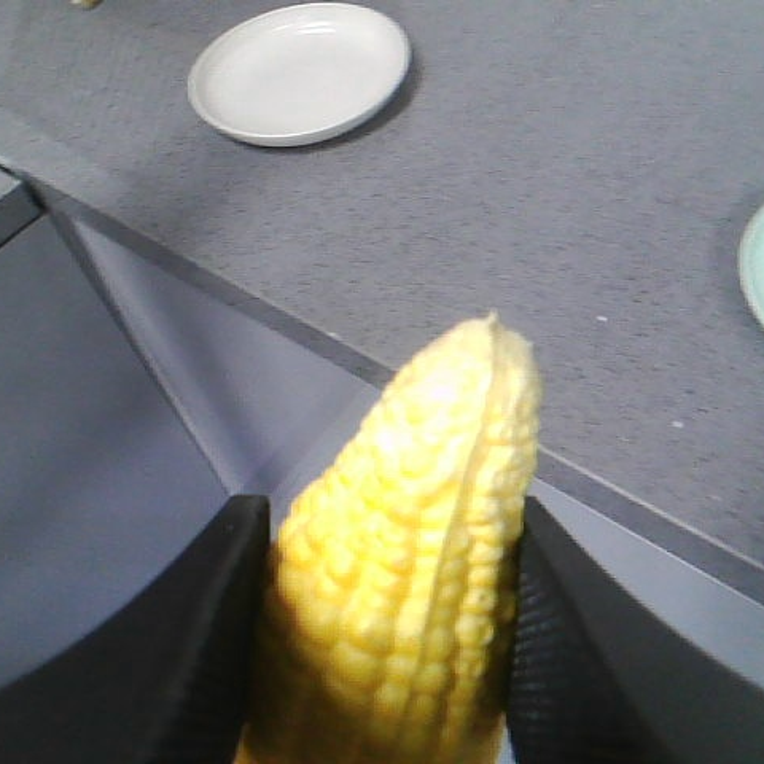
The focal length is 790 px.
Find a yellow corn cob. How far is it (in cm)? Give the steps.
Pixel: (389, 616)
Edge pixels: (283, 528), (512, 557)
Apparent size = √((512 - 283)² + (557 - 528)²) = 231 px
True size ≈ 3.1 cm
Distance = focal length × true size / apparent size = 790 × 3.1 / 231 = 10.6 cm
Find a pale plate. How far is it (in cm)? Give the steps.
Pixel: (300, 72)
Edge pixels: (192, 101), (409, 47)
Apparent size = √((409 - 192)² + (101 - 47)²) = 224 px
True size ≈ 20.0 cm
Distance = focal length × true size / apparent size = 790 × 20.0 / 224 = 70.5 cm
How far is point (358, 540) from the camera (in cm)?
10.0
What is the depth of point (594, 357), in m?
0.507
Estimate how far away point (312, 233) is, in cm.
61.7
